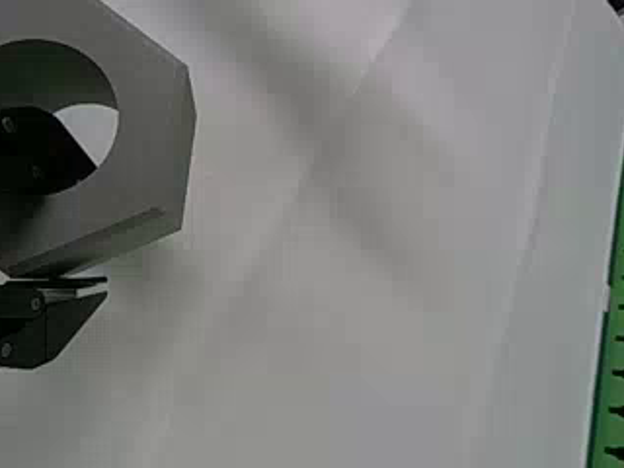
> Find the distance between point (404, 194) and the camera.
Approximately 387 millimetres.
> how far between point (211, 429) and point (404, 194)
Around 252 millimetres, point to point.
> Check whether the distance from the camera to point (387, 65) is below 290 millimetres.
nope
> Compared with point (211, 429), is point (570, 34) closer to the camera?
nope
